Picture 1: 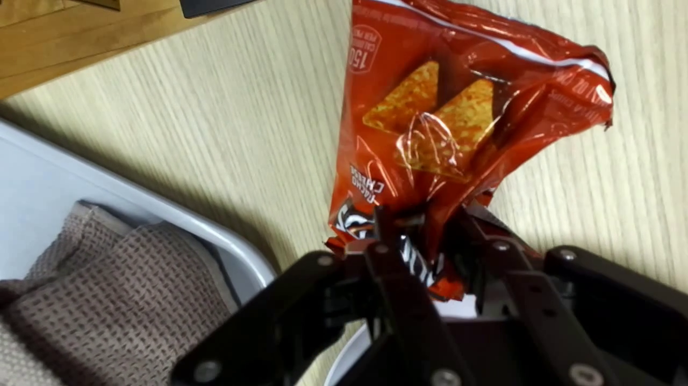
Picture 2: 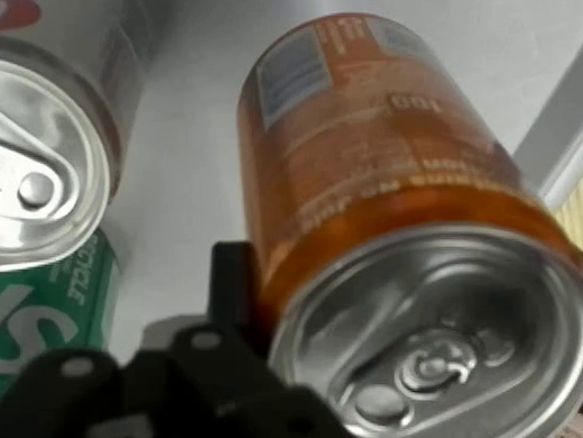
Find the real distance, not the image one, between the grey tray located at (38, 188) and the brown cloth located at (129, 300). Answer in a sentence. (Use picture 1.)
distance from the grey tray located at (38, 188) to the brown cloth located at (129, 300) is roughly 11.4 cm
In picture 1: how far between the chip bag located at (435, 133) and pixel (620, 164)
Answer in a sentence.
The estimated distance from pixel (620, 164) to the chip bag located at (435, 133) is 12.4 cm.
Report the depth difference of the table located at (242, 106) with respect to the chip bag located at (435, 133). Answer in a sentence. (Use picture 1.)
From the camera, the table located at (242, 106) is more distant than the chip bag located at (435, 133) by 7.9 cm.
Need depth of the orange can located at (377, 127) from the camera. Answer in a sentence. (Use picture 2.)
The orange can located at (377, 127) has a depth from the camera of 15.2 cm.
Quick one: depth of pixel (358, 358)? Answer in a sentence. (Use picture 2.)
The estimated depth of pixel (358, 358) from the camera is 13.9 cm.
